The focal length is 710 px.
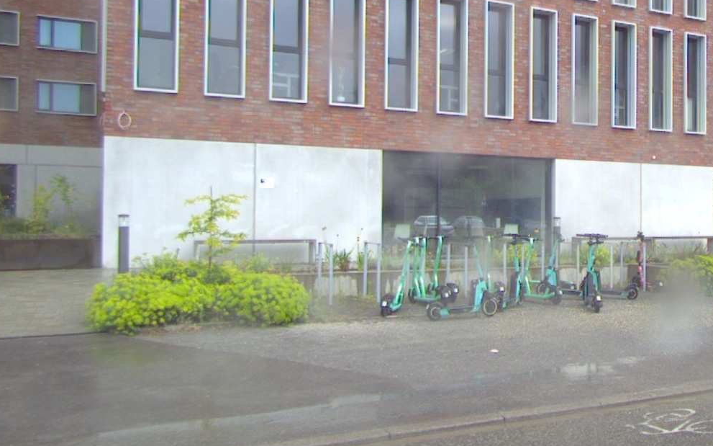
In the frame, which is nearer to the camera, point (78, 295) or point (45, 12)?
point (78, 295)

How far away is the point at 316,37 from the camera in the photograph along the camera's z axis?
54.7 feet

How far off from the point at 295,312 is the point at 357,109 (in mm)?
7692

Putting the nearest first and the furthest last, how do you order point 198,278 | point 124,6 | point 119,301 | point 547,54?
point 119,301, point 198,278, point 124,6, point 547,54

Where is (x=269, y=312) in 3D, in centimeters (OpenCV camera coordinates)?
(-113, 117, 1017)

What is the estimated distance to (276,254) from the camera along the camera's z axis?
46.1ft

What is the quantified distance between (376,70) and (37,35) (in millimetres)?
26254

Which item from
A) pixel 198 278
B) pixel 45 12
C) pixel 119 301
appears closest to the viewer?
pixel 119 301

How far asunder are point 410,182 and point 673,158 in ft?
27.8

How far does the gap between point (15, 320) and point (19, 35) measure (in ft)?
104

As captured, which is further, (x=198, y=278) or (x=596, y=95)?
(x=596, y=95)

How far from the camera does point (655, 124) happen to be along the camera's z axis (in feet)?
63.9

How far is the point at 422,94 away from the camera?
17.5m

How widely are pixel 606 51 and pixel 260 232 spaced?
1068 cm

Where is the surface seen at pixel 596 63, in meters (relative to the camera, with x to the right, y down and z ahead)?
(6.71, -4.34, 19.00)

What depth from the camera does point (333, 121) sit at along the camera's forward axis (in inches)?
661

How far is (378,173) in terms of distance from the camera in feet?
56.4

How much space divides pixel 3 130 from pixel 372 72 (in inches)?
1034

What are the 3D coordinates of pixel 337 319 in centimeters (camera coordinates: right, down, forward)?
(-23, 127, 1006)

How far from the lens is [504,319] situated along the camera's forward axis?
9.95 m

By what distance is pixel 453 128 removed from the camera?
58.2 ft

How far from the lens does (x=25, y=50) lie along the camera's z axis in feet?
123

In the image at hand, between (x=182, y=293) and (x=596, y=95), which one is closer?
(x=182, y=293)
